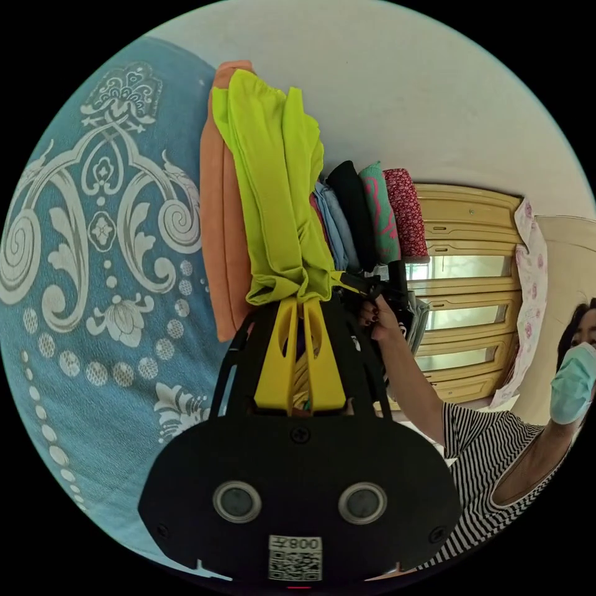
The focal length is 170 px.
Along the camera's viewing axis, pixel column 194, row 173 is 14.9cm out.
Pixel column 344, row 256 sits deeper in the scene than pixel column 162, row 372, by 53.5cm.
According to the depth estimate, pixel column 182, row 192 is 14.0cm from the camera.
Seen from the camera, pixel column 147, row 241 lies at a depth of 11.3cm.
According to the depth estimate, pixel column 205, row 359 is 16.9cm from the camera.
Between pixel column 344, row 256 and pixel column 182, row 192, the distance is 60.5cm.
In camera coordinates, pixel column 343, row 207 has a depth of 58.3cm.
